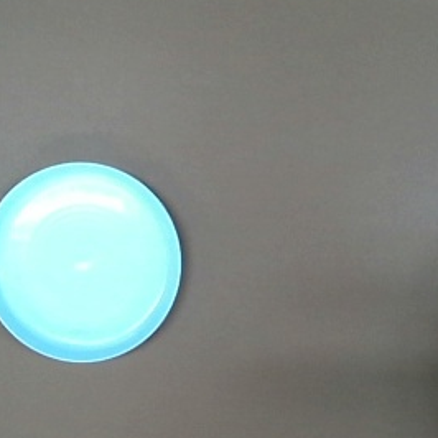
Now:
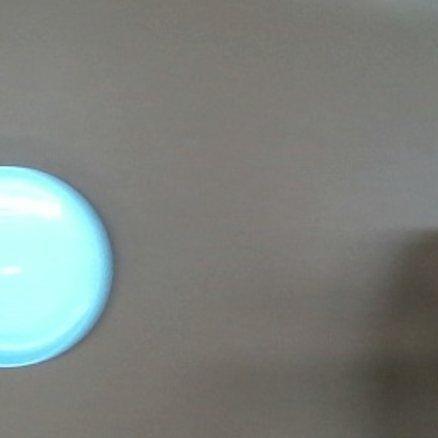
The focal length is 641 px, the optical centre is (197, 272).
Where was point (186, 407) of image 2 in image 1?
[259, 408]
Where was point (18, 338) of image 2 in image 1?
[92, 333]
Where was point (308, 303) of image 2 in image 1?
[388, 304]
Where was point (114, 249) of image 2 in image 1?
[188, 245]
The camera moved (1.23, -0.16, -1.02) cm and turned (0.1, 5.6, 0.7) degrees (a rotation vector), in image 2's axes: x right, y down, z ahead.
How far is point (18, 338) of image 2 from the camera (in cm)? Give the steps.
Match in image 1: (92, 333)
Lens distortion: small
Without the rotation = (92, 333) rotated by (-0.1, -5.6, -0.7) degrees = (27, 337)
Shift in x = 27 - 18 = 9 px, too small to triangulate
Depth by eye ≈ 60.7 cm
